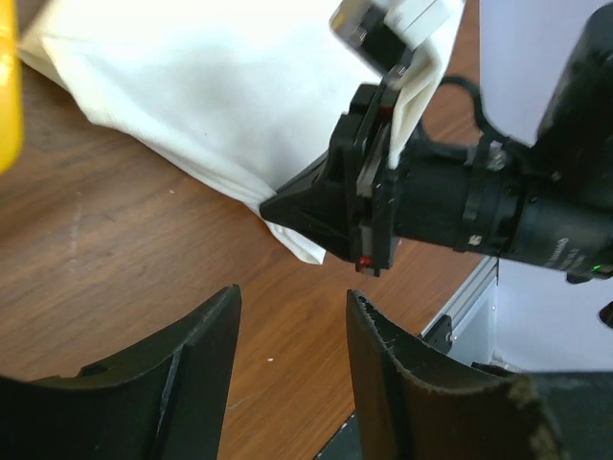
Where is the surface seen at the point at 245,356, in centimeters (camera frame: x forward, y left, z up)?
(30.9, 5.6, -10.3)

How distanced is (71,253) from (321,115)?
0.682ft

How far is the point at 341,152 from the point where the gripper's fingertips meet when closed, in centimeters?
7.3

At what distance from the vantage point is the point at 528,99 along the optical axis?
0.532 metres

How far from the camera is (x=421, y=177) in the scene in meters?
0.185

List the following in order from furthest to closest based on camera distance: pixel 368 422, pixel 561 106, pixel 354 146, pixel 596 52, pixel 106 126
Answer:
1. pixel 106 126
2. pixel 354 146
3. pixel 561 106
4. pixel 596 52
5. pixel 368 422

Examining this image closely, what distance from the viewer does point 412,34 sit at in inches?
5.06

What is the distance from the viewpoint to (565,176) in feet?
0.499

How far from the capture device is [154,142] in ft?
0.694

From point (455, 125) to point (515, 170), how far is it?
1.134 feet

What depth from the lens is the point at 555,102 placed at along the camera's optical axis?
0.141 meters

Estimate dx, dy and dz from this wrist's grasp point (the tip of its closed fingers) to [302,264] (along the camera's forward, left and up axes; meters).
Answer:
(0.186, 0.001, -0.003)

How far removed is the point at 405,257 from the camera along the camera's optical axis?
46.6 cm

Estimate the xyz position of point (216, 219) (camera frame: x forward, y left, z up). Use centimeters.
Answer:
(26.4, 6.8, 0.9)

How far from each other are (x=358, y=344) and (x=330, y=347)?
298 millimetres

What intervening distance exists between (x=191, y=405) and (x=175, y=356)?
15 millimetres

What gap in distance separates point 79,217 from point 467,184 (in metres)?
0.204

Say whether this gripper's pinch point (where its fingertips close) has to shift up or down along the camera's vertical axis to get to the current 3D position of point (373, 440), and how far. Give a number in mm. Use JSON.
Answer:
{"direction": "down", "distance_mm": 23}

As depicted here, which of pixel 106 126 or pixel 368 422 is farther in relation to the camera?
pixel 106 126

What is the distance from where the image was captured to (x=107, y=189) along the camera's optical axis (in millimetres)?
209

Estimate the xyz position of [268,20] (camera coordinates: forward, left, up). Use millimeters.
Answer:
(255, 30, 146)

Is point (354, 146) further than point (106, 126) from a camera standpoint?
No

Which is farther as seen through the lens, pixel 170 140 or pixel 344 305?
pixel 344 305

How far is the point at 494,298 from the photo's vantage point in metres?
0.732

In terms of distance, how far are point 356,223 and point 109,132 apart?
14.5cm

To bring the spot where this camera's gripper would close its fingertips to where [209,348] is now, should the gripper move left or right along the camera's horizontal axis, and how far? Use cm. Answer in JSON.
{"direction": "left", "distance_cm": 2.0}

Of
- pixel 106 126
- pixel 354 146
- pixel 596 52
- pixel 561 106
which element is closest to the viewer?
pixel 596 52
